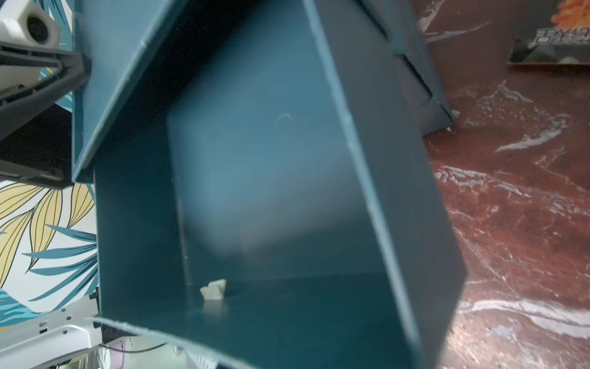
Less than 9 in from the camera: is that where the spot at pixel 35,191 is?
no
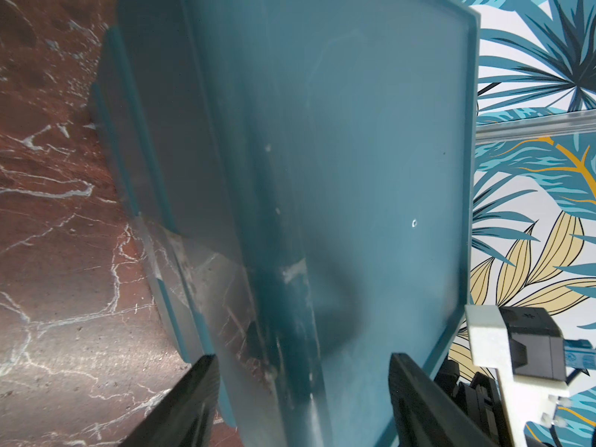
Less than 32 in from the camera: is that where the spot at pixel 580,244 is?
yes
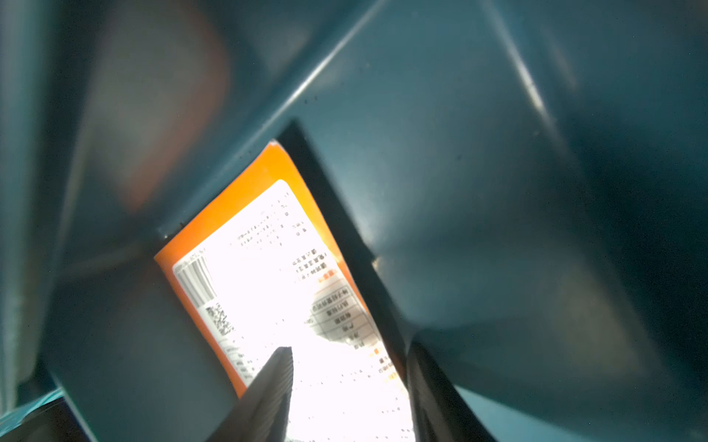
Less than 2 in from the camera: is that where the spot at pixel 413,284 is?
no
